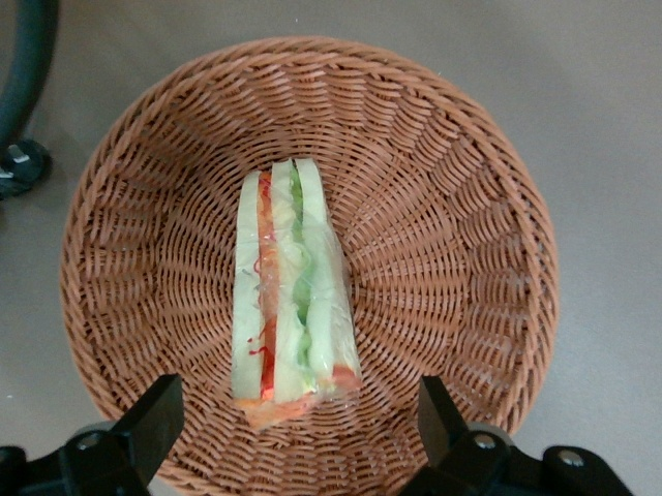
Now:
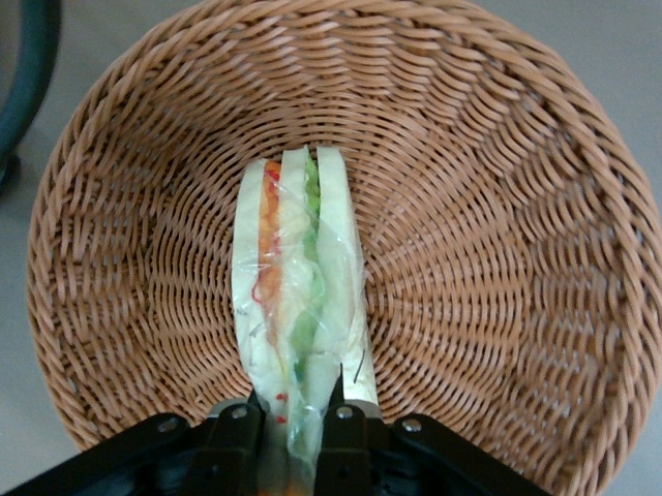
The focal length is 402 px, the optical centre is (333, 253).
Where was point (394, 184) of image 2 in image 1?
[364, 197]
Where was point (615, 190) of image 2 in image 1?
[522, 210]
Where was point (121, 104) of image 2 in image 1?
[151, 122]
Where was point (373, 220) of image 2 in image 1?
[346, 224]
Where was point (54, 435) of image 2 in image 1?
[62, 399]
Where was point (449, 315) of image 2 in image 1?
[403, 303]
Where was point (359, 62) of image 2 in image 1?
[340, 101]
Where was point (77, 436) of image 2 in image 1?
[93, 391]
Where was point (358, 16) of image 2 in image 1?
[340, 69]
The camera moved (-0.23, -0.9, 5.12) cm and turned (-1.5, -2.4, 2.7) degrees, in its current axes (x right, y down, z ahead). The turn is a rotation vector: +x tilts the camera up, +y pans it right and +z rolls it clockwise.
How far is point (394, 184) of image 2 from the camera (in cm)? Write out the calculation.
Same point in image 1: (364, 197)
Lens distortion: small
With the camera's turn undone = (364, 197) rotated by (1.5, 2.4, -2.7) degrees = (378, 184)
Shift in x = 378 - 394 = -16 px
Pixels from centre = 378 - 333 = 45 px
Depth = (focal length * move right - pixels from centre * move ahead) / shift = (402 * (-0.23) - 45 * 5.12) / (-16) = (-92.46 - 230.4) / (-16) = -322.86 / (-16) = 20.2 cm
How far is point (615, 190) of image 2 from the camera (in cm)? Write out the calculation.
Same point in image 1: (522, 210)
Lens distortion: small
With the camera's turn undone = (522, 210) rotated by (1.5, 2.4, -2.7) degrees = (541, 189)
Shift in x = 541 - 615 = -74 px
Pixels from centre = 541 - 333 = 208 px
Depth = (focal length * move right - pixels from centre * move ahead) / shift = (402 * (-0.23) - 208 * 5.12) / (-74) = (-92.46 - 1064.96) / (-74) = -1157.42 / (-74) = 15.6 cm
